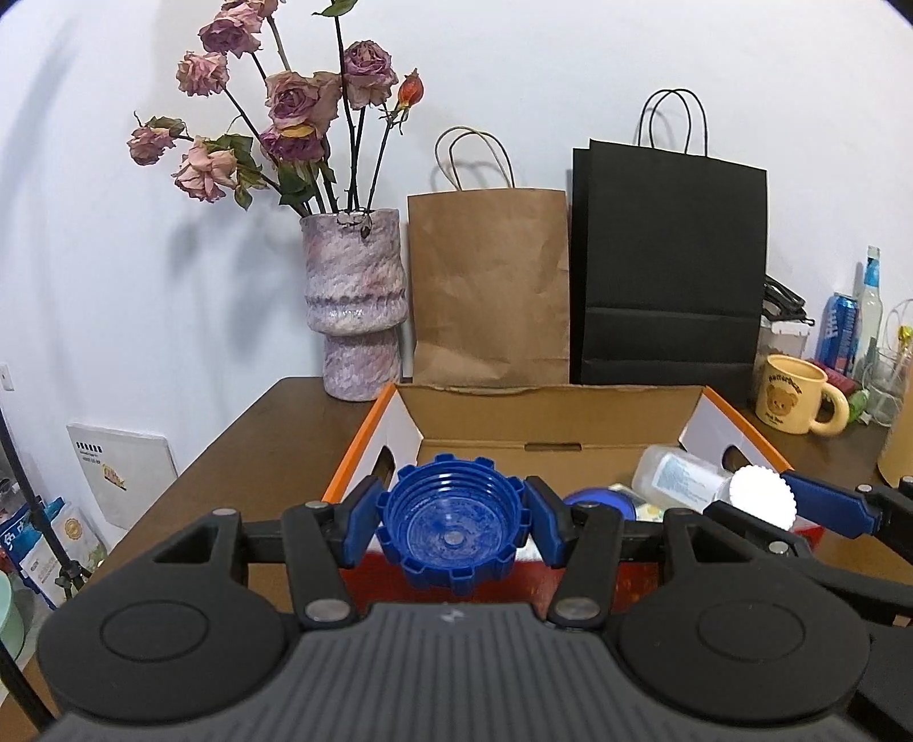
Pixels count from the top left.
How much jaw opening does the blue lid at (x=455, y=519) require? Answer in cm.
4.8

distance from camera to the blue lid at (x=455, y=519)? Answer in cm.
14.2

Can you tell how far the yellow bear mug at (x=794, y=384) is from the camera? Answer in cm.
40.8

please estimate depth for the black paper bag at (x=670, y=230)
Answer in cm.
44.0

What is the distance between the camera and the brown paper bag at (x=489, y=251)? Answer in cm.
51.8

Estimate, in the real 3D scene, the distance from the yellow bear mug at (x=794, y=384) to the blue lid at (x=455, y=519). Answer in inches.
19.8

